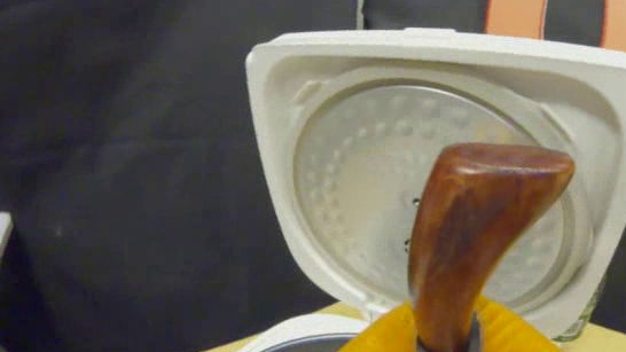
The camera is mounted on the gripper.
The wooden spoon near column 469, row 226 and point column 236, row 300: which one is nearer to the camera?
The wooden spoon near column 469, row 226.

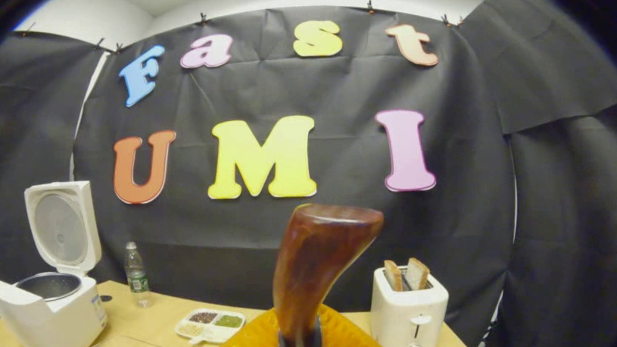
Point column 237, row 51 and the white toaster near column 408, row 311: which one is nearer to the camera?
The white toaster near column 408, row 311.

